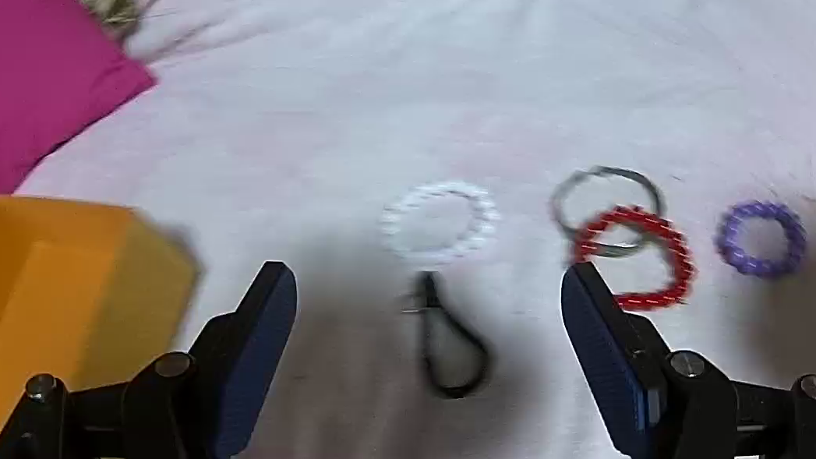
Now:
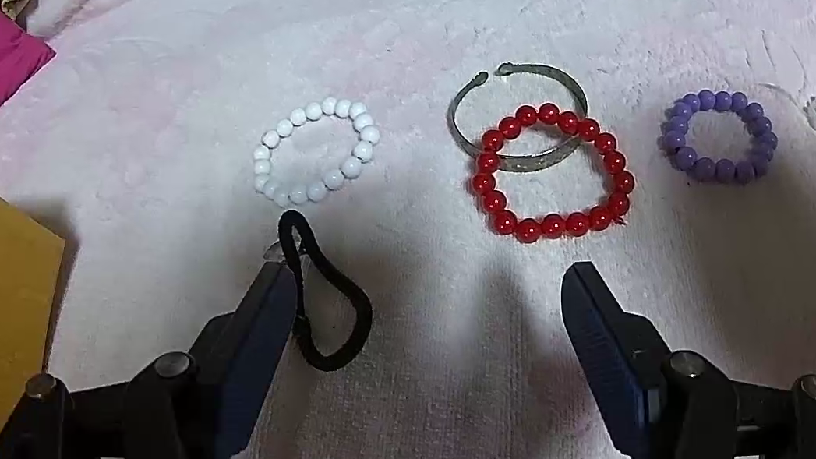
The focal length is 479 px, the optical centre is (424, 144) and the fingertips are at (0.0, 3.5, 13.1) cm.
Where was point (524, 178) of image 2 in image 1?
[611, 262]
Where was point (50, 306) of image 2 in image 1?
[173, 324]
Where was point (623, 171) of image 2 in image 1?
[684, 262]
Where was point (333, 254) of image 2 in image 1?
[458, 308]
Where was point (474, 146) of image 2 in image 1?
[571, 233]
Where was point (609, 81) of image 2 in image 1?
[680, 187]
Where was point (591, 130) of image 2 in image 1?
[663, 228]
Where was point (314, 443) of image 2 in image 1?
[433, 455]
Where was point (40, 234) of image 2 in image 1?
[176, 259]
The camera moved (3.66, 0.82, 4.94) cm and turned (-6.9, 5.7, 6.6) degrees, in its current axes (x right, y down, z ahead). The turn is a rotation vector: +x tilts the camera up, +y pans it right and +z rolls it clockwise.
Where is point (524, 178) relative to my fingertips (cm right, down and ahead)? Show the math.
Match in image 1: (611, 262)
Lens distortion: too large to triangulate
Depth by eye ≈ 19.4 cm
Right of the camera = (x - centre x) * depth / focal length = (524 - 424) * 19.4 / 479 = 4.1 cm
Down from the camera = (y - centre y) * depth / focal length = (178 - 144) * 19.4 / 479 = 1.4 cm
Offset = (right, down, depth) - fingertips = (4.1, 1.4, 19.4) - (0.0, 3.5, 13.1) = (4.1, -2.1, 6.3) cm
Is that point where the fingertips would close? no
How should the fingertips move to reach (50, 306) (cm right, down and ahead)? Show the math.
Match in image 1: (173, 324)
Lens distortion: too large to triangulate
Depth by eye ≈ 17.3 cm
Right of the camera ≈ -18.6 cm
Down from the camera ≈ 8.0 cm
Offset = (right, down, depth) - fingertips = (-18.6, 8.0, 17.3) - (0.0, 3.5, 13.1) = (-18.6, 4.5, 4.2) cm
Is that point where the fingertips would close? no
